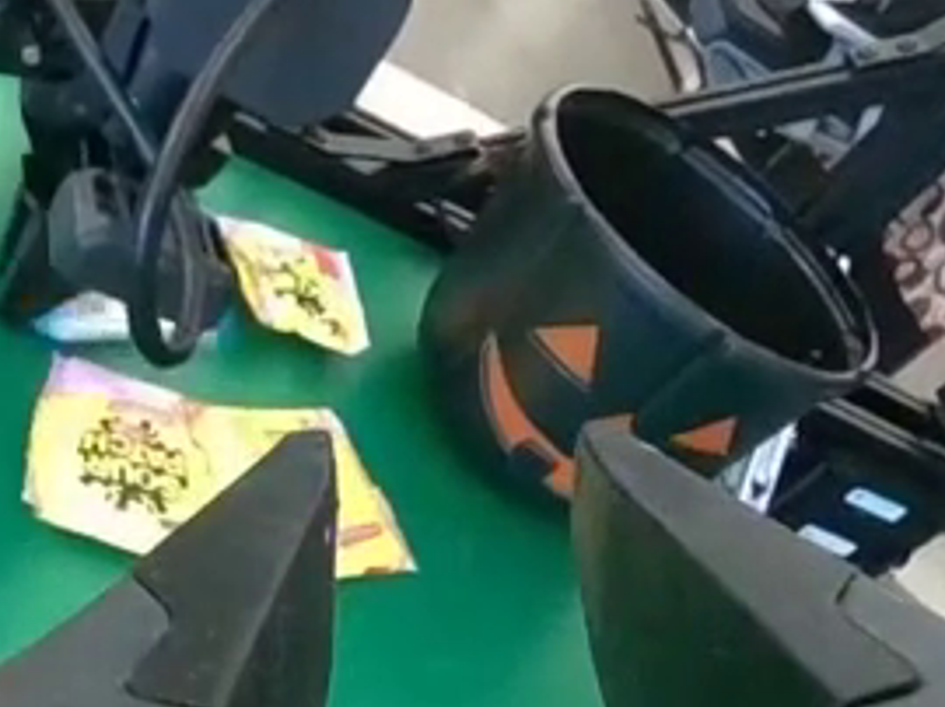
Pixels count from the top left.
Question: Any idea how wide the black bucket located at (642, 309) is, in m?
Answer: It's about 0.146 m across.

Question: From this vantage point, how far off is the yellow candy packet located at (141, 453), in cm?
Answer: Roughly 39.7 cm from the viewpoint.

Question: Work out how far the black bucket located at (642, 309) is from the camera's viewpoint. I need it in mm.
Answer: Approximately 413 mm.

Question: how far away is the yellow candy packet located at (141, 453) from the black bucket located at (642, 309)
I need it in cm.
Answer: 18.6 cm

